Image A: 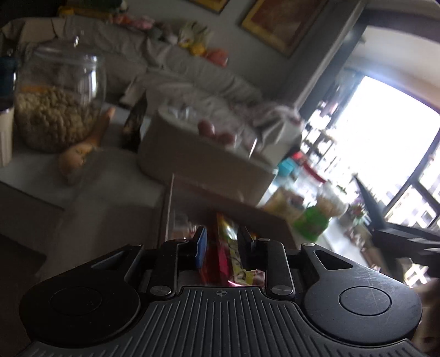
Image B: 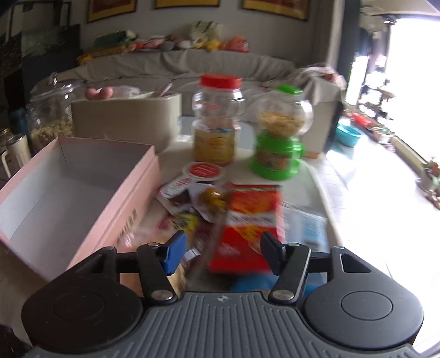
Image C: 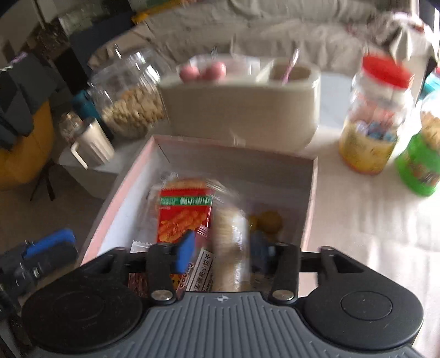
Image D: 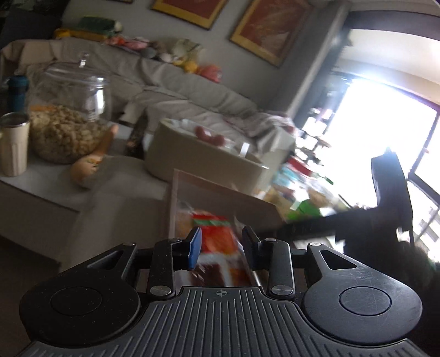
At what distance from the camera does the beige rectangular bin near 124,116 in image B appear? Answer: The camera is separated from the beige rectangular bin near 124,116 in image B by 0.30 m.
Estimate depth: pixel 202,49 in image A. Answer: Measured from the camera, pixel 202,49 in image A is 1.65 m away.
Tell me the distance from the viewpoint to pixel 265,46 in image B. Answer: From the look of it, pixel 265,46 in image B is 1.69 m from the camera.
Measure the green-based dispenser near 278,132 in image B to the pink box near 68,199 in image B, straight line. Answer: The distance of the green-based dispenser near 278,132 in image B from the pink box near 68,199 in image B is about 0.34 m.
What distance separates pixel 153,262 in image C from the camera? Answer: Measured from the camera, pixel 153,262 in image C is 0.08 m away.
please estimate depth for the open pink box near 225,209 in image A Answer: From the lens, the open pink box near 225,209 in image A is about 0.28 m away.
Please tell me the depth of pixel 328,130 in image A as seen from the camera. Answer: From where the picture was taken, pixel 328,130 in image A is about 3.15 m away.
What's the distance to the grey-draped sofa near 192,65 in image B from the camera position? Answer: From the look of it, the grey-draped sofa near 192,65 in image B is 1.69 m from the camera.
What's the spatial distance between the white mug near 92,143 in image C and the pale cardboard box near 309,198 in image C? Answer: distance from the white mug near 92,143 in image C to the pale cardboard box near 309,198 in image C is roughly 0.59 m
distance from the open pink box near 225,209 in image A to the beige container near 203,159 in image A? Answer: Straight-line distance, the open pink box near 225,209 in image A to the beige container near 203,159 in image A: 0.08 m.
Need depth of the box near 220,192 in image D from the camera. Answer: Along the camera's viewing axis, the box near 220,192 in image D is 0.33 m out.
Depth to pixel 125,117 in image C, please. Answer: The picture puts pixel 125,117 in image C at a depth of 0.52 m.
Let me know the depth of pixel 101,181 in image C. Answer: From where the picture was taken, pixel 101,181 in image C is about 0.66 m away.
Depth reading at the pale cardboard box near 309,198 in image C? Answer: The distance from the camera to the pale cardboard box near 309,198 in image C is 0.16 m.
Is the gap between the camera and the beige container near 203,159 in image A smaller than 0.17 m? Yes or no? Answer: no
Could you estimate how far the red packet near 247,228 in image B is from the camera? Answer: The red packet near 247,228 in image B has a depth from the camera of 0.19 m.
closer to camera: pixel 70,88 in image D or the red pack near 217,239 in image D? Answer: Checking pixel 70,88 in image D against the red pack near 217,239 in image D, the one with less depth is the red pack near 217,239 in image D.
